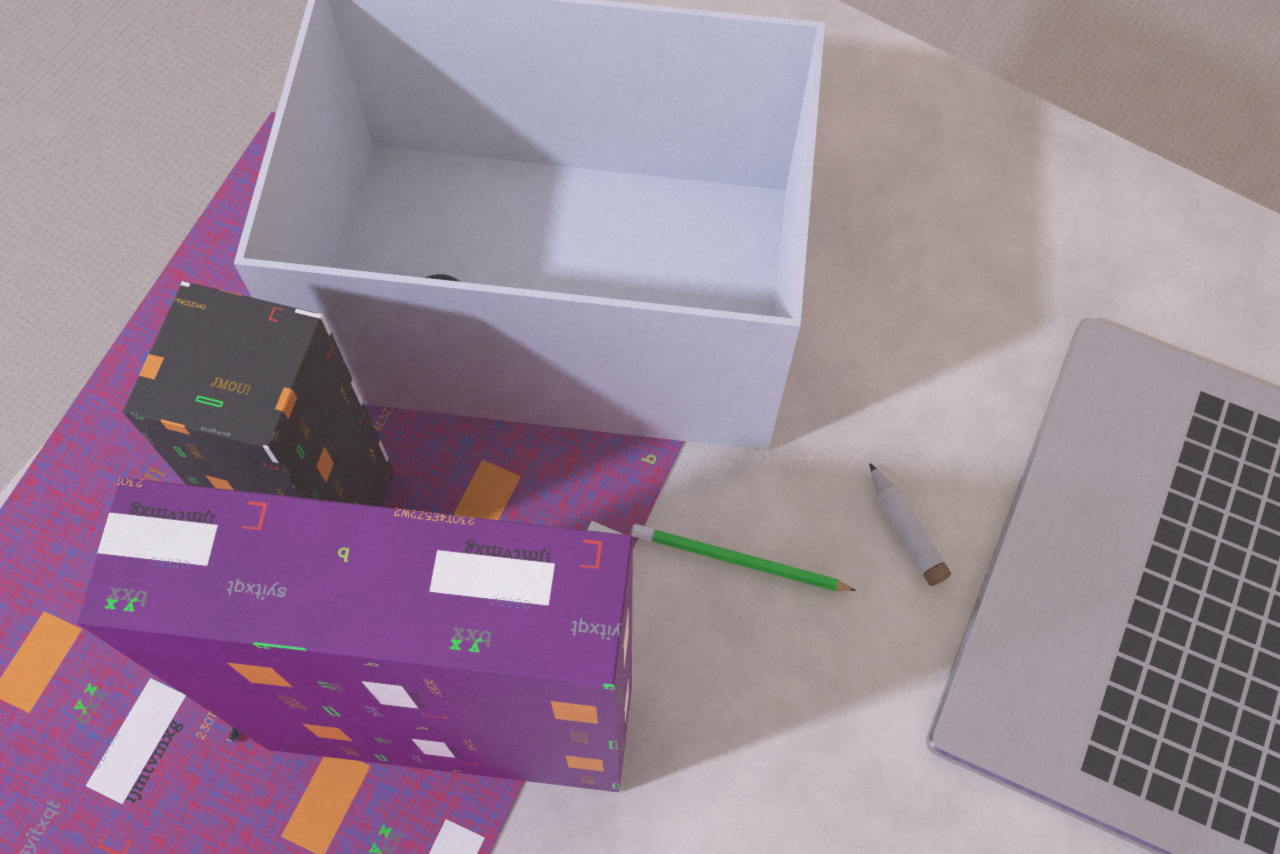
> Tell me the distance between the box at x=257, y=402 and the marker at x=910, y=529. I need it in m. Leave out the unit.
0.399
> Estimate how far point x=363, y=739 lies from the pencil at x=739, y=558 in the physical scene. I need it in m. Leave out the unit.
0.251
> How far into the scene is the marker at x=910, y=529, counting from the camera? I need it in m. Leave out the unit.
0.798
